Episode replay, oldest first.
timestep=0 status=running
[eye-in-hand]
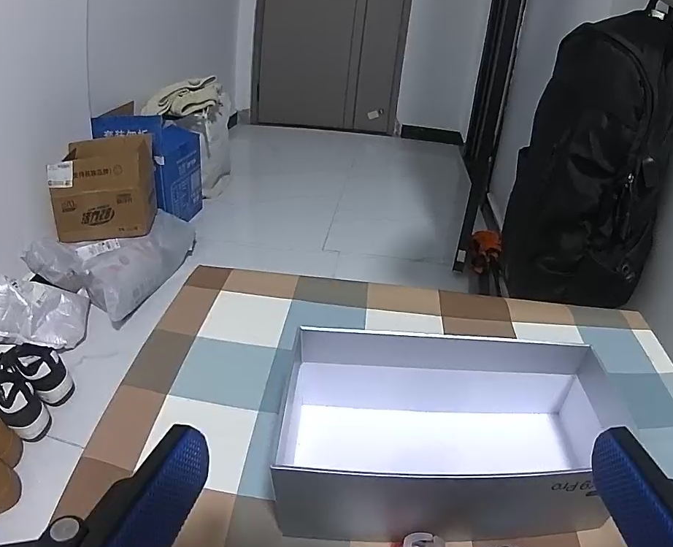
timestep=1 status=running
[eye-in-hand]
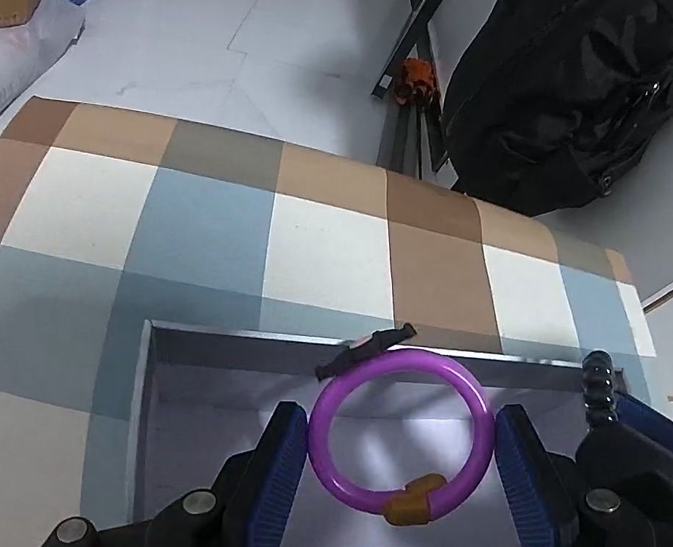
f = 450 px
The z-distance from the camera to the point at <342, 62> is 44.1in.
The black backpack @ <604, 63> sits 12.9in from the camera.
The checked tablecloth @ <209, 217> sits 8.2in from the camera.
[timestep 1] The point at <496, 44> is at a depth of 18.8in.
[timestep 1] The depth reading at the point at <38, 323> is 6.0in.
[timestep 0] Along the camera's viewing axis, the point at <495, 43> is 74.8in out.
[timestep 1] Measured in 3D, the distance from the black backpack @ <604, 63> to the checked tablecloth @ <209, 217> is 14.4in.
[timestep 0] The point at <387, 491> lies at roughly 6.9in from the camera.
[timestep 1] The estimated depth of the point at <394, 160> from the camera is 36.6in.
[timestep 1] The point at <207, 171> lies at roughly 8.8in from the camera.
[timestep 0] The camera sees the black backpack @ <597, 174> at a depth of 18.2in.
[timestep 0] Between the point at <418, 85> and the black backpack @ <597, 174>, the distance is 82.4in.
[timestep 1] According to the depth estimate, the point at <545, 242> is 11.2in from the camera.
